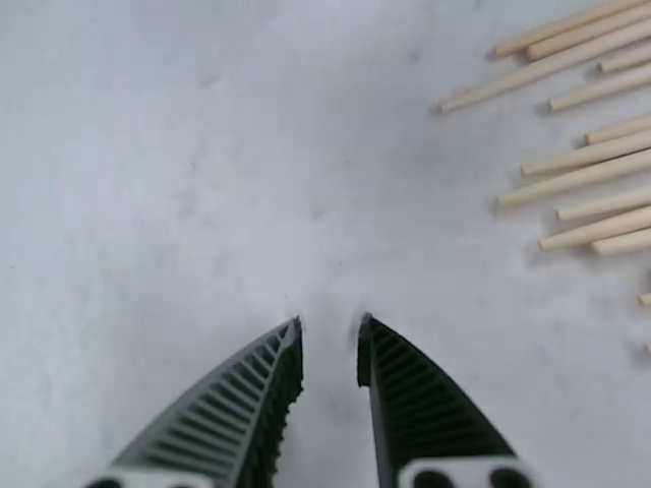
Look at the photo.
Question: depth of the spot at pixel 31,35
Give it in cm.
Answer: 26.7

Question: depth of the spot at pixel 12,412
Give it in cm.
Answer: 21.2

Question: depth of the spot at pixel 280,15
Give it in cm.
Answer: 21.7

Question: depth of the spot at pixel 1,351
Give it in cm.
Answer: 22.0

